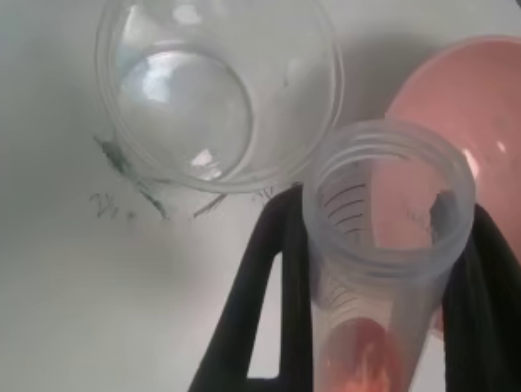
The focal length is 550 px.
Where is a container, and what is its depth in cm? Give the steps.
Position in the image: (217, 51)
Edges: (96, 49), (342, 90)
Size in pixels = √((342 - 96)² + (90 - 49)²) = 249 px
True size ≈ 12.5 cm
Distance = focal length × true size / size in pixels = 550 × 12.5 / 249 = 27.6 cm
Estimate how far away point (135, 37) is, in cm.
26.0
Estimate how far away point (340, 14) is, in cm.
30.0
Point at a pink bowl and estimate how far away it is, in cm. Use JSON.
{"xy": [496, 93], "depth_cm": 29.3}
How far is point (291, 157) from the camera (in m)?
0.29
